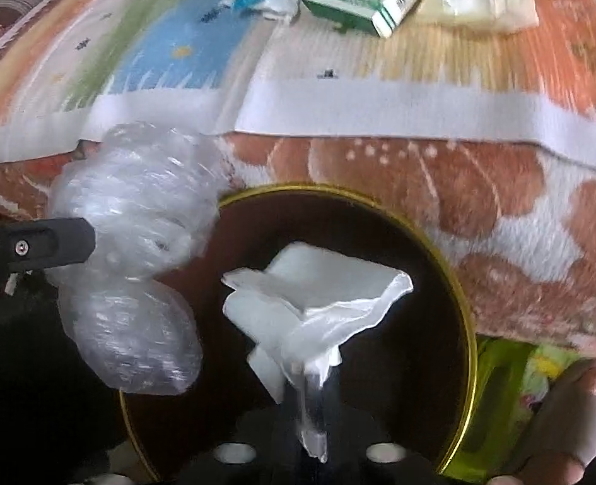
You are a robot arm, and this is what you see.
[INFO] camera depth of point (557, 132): 7.0 inches
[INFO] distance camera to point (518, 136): 7.2 inches
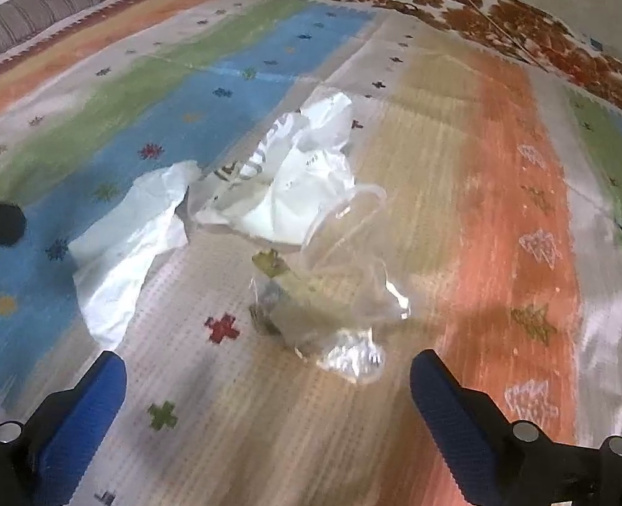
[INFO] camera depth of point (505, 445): 2.6 inches
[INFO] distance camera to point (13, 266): 8.4 inches
